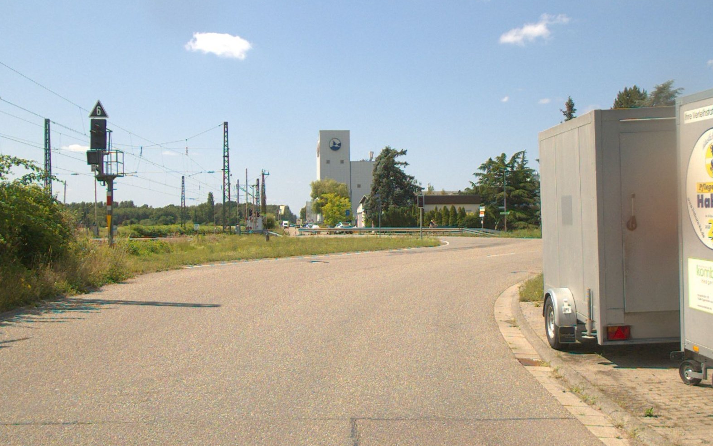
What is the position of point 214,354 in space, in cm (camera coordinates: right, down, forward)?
(-163, 144, 844)

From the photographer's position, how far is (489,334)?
10.0 metres

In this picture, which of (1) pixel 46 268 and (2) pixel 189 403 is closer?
(2) pixel 189 403

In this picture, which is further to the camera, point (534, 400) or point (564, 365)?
point (564, 365)

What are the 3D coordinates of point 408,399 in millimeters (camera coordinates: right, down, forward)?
(448, 1457, 6337)

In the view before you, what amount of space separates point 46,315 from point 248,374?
5395mm

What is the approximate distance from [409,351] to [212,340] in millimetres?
2571

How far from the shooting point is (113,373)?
7.19m

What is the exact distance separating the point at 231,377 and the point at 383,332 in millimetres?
3211

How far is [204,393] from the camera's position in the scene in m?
6.46

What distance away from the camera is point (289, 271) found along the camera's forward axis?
20.6 metres

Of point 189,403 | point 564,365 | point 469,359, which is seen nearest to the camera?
point 189,403

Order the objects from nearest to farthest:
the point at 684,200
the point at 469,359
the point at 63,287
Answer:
1. the point at 684,200
2. the point at 469,359
3. the point at 63,287

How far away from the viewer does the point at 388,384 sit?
6.84 meters

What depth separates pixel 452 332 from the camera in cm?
1001

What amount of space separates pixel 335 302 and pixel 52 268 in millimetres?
5820

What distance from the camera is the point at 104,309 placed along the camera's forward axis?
12.1 metres

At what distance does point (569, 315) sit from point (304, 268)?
13.7m

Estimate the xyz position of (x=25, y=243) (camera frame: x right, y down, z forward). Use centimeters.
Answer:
(-679, 41, 1501)

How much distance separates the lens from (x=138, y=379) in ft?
23.1

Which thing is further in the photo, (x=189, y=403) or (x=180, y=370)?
(x=180, y=370)

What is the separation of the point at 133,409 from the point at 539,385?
11.9ft

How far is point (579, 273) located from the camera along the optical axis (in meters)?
8.55
